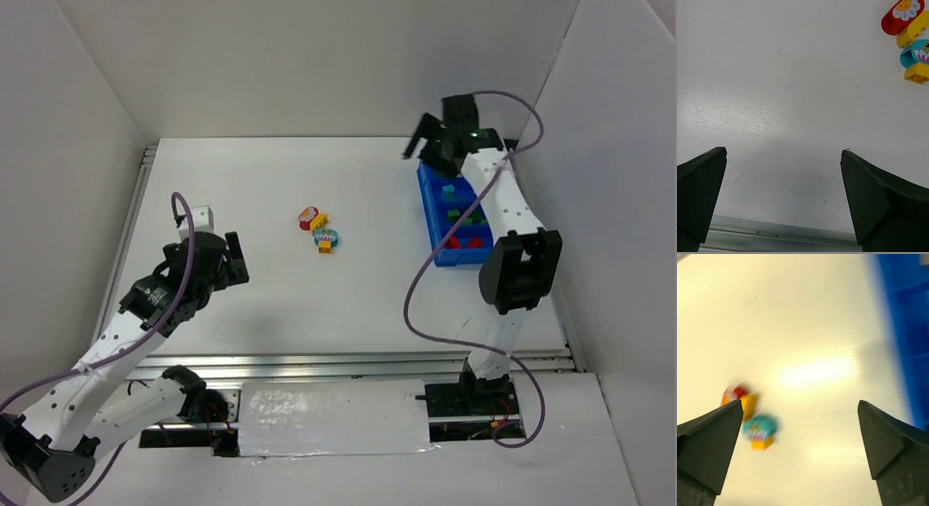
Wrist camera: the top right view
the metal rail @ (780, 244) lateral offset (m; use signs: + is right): -0.011
